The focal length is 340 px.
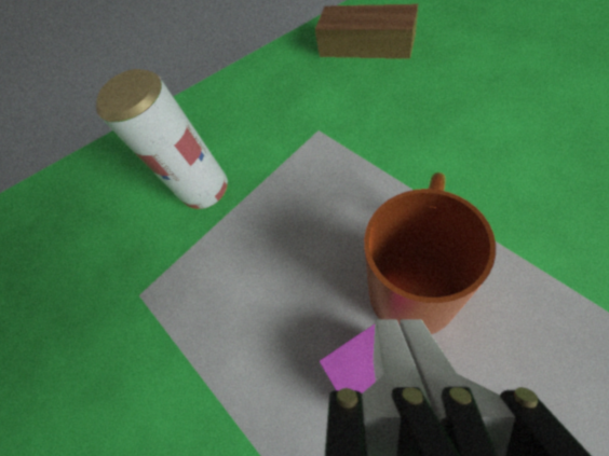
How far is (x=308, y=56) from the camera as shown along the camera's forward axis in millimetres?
446

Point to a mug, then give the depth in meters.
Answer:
(427, 254), 0.285 meters

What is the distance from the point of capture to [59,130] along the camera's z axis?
201.8cm

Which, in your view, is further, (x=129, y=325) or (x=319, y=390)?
(x=129, y=325)

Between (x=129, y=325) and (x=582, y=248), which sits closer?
(x=582, y=248)

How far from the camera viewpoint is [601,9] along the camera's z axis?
1.268ft

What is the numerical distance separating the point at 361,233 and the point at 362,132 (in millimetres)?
123

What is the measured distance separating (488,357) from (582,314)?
0.254ft

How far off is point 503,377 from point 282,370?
0.539ft

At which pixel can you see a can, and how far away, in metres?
[161, 136], 0.274 metres

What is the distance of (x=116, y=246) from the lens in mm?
366

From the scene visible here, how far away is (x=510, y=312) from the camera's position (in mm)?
261

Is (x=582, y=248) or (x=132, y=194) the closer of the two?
(x=582, y=248)

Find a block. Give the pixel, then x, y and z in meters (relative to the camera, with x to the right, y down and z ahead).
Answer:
[367, 31], at (0.072, -0.222, 0.394)

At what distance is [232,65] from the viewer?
468mm

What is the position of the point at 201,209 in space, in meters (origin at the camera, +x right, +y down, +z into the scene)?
(-0.109, -0.019, 0.367)

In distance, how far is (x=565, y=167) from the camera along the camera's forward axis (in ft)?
1.011

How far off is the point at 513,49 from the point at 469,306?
12.00 inches

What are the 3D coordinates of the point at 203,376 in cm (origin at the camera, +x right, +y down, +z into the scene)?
(-8.4, 12.4, 28.4)

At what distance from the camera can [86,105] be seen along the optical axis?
208.1cm
